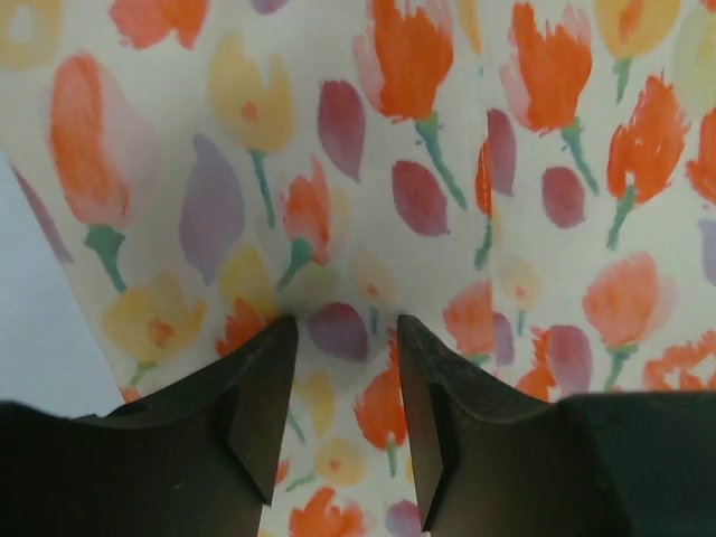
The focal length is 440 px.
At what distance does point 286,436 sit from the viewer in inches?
6.32

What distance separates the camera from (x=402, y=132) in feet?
0.409

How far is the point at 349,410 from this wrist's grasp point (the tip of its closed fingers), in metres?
0.037

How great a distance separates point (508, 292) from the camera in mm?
148

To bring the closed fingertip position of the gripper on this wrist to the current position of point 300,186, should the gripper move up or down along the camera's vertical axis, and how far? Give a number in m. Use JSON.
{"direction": "up", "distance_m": 0.041}

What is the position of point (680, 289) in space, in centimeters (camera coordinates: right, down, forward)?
(11.7, 0.7, 15.7)

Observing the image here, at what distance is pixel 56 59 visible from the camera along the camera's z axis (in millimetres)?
107

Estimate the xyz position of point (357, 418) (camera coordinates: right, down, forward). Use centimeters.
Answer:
(-0.2, 5.5, 16.1)

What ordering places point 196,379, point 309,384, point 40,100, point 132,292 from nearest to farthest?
point 196,379, point 40,100, point 132,292, point 309,384

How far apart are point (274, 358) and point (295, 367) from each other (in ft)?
0.133

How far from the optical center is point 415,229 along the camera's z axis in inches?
5.35

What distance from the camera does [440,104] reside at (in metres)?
0.123

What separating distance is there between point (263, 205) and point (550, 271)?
0.321 feet

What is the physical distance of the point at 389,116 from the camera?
12.3cm

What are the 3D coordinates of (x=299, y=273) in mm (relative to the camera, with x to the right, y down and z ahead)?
(-20, 1, 137)

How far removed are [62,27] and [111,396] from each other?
0.111 m

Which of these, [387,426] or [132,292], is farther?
[387,426]

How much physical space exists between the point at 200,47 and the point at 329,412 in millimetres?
124

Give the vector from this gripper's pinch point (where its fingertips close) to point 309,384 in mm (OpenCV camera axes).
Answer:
(-13, 24, 4)

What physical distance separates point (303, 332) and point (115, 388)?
0.067 metres

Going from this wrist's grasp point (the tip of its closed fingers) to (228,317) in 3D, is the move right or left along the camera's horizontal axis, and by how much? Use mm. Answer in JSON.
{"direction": "left", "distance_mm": 37}

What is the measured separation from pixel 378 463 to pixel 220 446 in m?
0.118

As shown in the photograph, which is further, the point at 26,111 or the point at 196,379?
the point at 26,111

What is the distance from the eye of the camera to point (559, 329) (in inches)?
6.18

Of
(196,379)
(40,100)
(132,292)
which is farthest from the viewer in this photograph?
(132,292)

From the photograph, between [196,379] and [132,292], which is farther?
[132,292]

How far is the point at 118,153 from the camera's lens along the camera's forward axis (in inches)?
4.60
